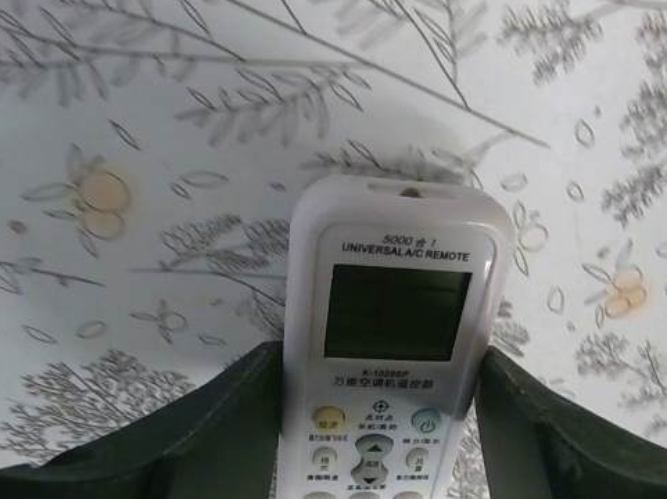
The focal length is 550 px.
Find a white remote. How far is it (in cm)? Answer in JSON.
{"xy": [400, 264], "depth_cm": 11.5}
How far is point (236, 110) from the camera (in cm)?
11.7
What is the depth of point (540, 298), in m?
0.159
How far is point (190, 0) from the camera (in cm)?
10.5
